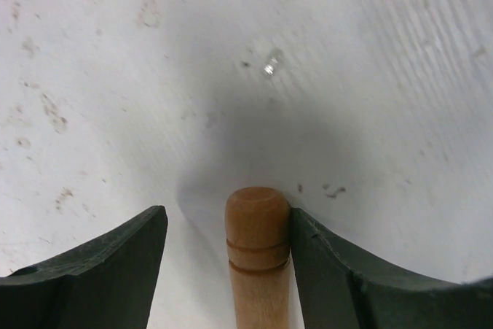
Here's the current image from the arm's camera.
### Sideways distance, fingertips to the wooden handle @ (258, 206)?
Right 1.4 cm

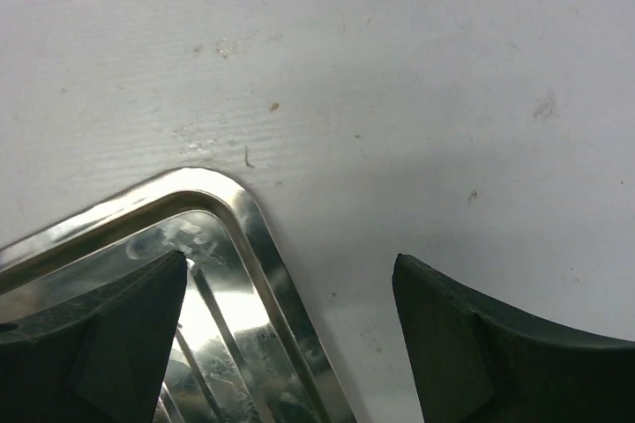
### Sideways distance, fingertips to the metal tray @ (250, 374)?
Left 2.0 cm

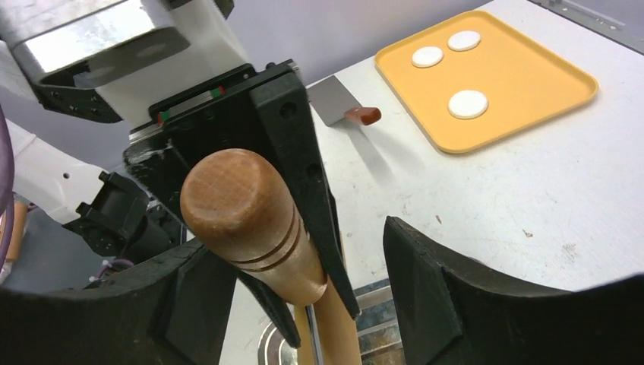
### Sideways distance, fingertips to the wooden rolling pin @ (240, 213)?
Left 1.6 cm

